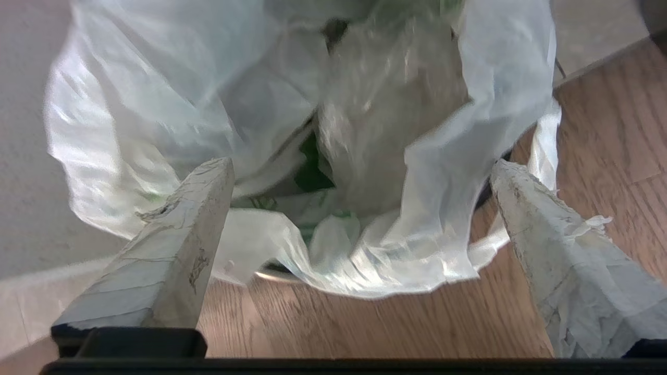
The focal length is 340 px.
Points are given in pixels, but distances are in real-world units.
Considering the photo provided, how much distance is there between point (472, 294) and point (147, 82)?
0.403 meters

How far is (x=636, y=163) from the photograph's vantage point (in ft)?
1.135

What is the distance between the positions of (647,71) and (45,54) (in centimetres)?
68.3

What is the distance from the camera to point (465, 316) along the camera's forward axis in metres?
0.413

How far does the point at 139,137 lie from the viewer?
0.540 ft

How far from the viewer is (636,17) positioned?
0.346m

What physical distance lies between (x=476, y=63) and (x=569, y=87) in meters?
0.323

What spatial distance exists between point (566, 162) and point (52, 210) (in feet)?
1.832

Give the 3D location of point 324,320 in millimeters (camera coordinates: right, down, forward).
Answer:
(-16, 196, 497)

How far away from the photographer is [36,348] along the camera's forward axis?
2.699 feet

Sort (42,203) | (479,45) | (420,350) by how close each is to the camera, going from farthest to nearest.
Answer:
(420,350) → (42,203) → (479,45)

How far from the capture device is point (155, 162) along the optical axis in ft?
0.535

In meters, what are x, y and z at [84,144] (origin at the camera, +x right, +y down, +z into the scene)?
(-0.114, -0.020, 0.151)

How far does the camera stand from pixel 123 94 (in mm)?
156

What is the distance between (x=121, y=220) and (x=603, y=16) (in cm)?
48.1

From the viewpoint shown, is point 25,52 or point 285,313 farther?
point 285,313

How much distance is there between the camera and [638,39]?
0.345 meters

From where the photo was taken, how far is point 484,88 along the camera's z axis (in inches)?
4.95

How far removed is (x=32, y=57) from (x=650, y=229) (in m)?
0.712

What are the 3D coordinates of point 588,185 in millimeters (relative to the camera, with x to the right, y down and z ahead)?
(275, -3, 363)

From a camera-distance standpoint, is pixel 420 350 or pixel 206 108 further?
pixel 420 350

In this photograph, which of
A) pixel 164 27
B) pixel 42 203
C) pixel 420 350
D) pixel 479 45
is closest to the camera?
pixel 479 45

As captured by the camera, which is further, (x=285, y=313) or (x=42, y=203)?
(x=285, y=313)
